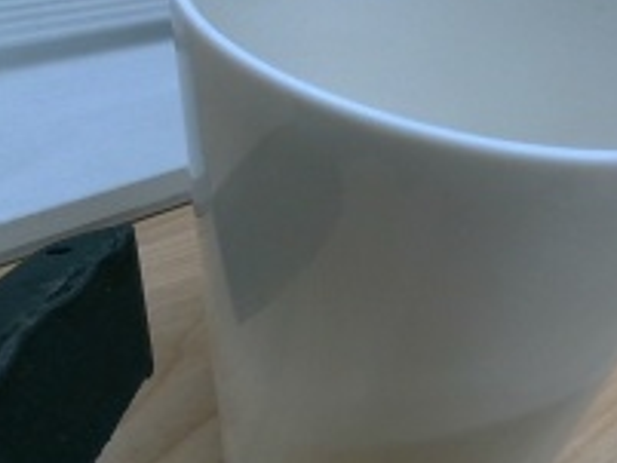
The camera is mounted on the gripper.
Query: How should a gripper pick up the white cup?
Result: Grip it gently but firmly by its sides and keep it upright, in case it's breakable or holds something.
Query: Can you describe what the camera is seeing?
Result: A smooth white cup fills much of the view, seen close up from slightly above its rim. To its left are a dark, rough-surfaced block-like object and a flat, pale item with ridges near the top. They appear to be on a surface with a light wood grain.
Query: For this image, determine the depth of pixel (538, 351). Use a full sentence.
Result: Pixel (538, 351) appears at a camera distance of 7.5 cm.
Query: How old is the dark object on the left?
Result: I can't tell its age from the photo.
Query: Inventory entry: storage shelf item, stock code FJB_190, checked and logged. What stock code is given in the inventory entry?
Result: The stock code is FJB_190.
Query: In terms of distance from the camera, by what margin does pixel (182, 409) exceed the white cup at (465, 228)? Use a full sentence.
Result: The front-to-back separation from the white cup at (465, 228) back to pixel (182, 409) is 9.1 cm.
